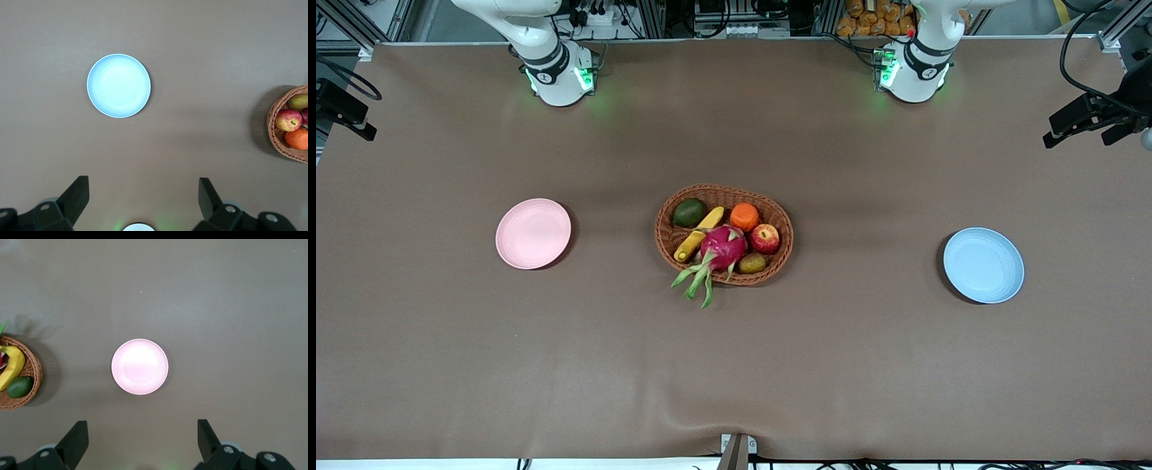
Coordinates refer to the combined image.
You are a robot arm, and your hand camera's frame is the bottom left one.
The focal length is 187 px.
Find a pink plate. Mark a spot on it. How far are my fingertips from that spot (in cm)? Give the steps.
Where the fingertips would meet: pixel (143, 423), depth ~ 16.4 cm
Pink plate: pixel (140, 366), depth ~ 66.3 cm
Forward = object depth - fingertip depth = 66.3 - 16.4 = 49.9 cm
Right of the fingertips ~ -4.2 cm
Down from the fingertips ~ -2.1 cm
Total distance = sqrt(forward**2 + right**2 + down**2) = sqrt(49.9**2 + (-4.2)**2 + (-2.1)**2) = 50.1 cm
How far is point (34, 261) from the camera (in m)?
0.626
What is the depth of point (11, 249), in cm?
62.1
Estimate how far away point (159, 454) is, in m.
0.706
